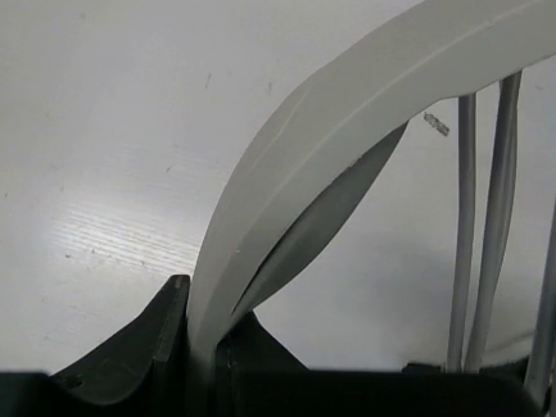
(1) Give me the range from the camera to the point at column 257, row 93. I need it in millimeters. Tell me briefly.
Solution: Roughly 527 mm from the viewpoint.
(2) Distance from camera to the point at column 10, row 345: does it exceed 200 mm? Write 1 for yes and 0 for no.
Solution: 1
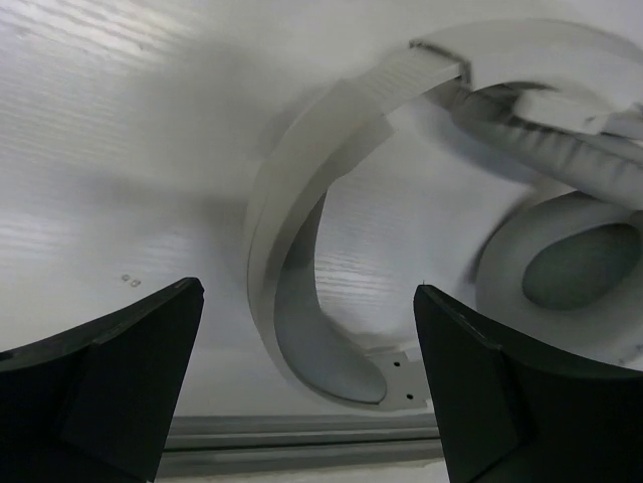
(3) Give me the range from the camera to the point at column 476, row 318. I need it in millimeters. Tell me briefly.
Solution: Roughly 102 mm from the viewpoint.
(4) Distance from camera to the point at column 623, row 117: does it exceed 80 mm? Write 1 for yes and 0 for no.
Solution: 1
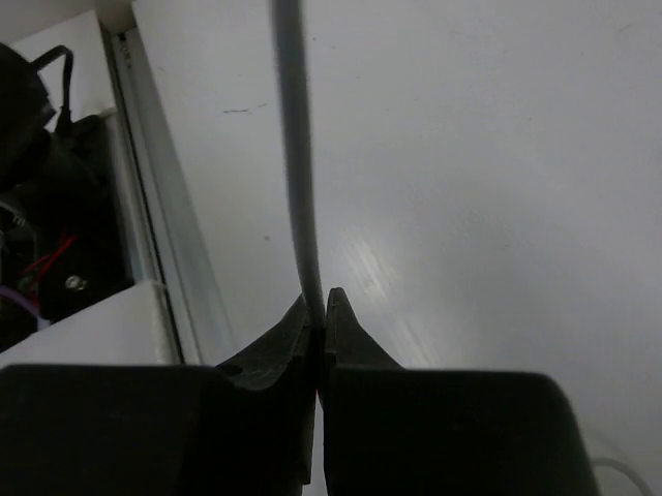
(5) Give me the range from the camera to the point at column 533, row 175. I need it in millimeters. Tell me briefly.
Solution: Roughly 281 mm from the viewpoint.
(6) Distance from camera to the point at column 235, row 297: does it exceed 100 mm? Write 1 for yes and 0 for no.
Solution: 1
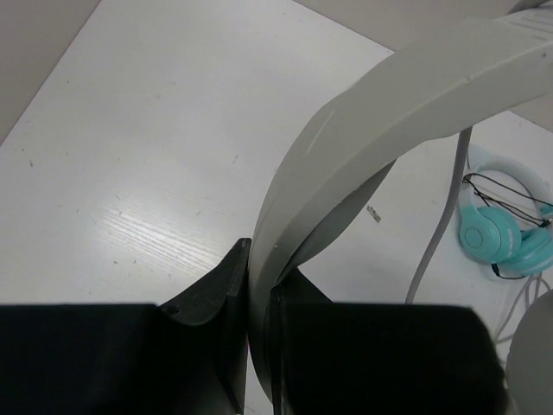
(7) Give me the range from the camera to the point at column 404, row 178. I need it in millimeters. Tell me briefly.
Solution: Roughly 576 mm from the viewpoint.
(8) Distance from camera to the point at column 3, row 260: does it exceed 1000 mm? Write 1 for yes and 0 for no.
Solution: 0
